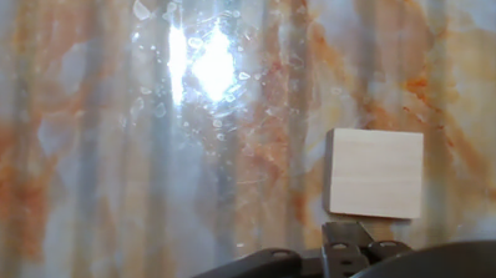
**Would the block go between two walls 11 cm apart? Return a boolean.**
True

